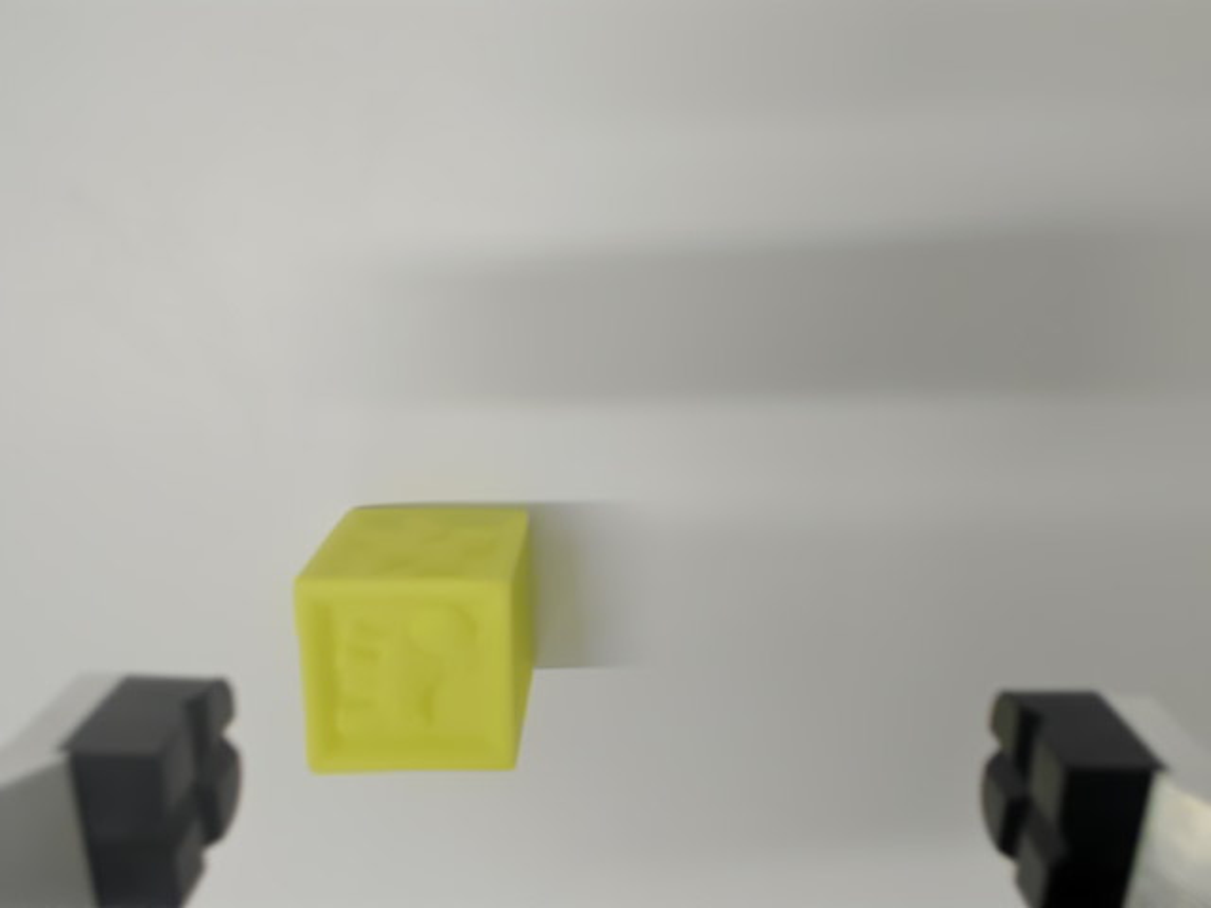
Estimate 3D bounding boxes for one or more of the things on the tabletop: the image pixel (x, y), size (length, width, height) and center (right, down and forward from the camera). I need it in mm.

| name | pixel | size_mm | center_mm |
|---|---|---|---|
| yellow cube block | [415, 623] | [57, 57, 50] | [-49, 49, 270] |

